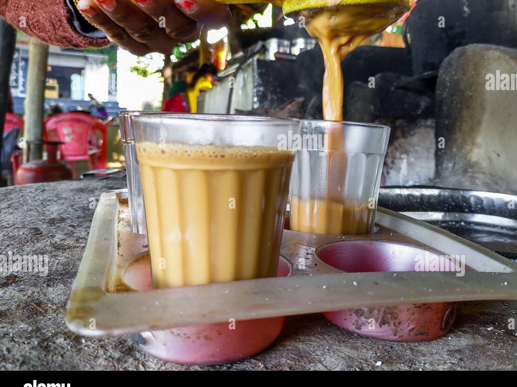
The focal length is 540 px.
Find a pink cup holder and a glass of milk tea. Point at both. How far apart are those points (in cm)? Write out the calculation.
Pink cup holder: at (207, 334), depth ~ 19.6 cm
Glass of milk tea: at (213, 193), depth ~ 20.8 cm
Difference in the image plane ~ 5.1 cm
Depth difference = 20.8 - 19.6 = 1.2 cm
Straight-line distance = sqrt(difference in the image plane**2 + depth difference**2) = sqrt(5.1**2 + 1.2**2) = 5.2 cm
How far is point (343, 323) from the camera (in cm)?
22.7
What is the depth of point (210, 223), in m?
0.207
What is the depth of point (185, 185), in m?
0.208
